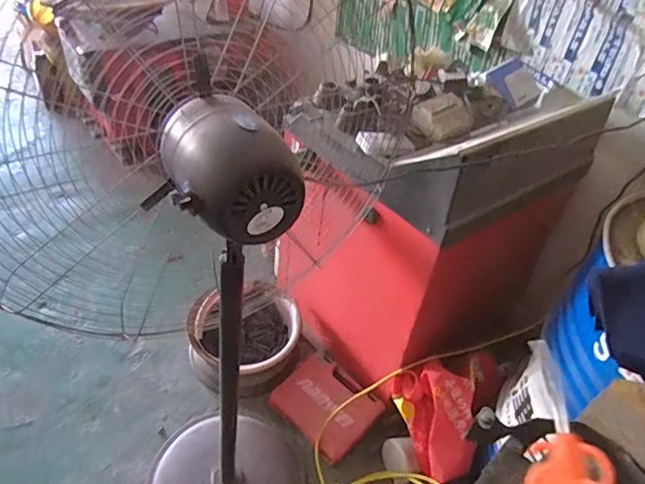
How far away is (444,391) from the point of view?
129.3 cm

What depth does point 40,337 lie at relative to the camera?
1608mm

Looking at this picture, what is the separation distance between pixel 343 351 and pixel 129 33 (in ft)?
5.50

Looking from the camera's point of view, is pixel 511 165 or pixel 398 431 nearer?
pixel 511 165

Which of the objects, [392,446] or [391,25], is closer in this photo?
[392,446]

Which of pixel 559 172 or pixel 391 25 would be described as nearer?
pixel 559 172

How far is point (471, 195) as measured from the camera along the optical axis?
1.01 metres

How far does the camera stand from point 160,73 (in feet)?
7.81

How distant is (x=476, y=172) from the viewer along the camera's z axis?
96.8 centimetres

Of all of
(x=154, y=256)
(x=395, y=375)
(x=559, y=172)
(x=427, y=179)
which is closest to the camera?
(x=427, y=179)

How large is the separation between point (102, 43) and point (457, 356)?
198.4 centimetres

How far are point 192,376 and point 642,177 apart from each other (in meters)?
1.40

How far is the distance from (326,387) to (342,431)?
0.448ft

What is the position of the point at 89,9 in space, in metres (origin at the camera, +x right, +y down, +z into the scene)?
(-1.001, -0.998, 2.135)

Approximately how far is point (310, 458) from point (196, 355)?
49.8 cm

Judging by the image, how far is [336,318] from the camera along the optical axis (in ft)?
5.53

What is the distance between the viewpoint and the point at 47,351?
157.8 centimetres

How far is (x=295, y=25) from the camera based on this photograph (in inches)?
96.85

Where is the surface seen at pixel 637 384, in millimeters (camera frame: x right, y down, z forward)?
(499, 225, 786)

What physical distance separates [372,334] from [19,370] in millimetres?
1098

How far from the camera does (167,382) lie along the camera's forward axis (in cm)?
154.0

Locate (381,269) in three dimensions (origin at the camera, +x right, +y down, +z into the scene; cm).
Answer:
(18.3, 8.5, 153.1)

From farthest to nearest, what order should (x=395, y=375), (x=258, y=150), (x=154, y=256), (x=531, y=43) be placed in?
(x=154, y=256) → (x=531, y=43) → (x=395, y=375) → (x=258, y=150)
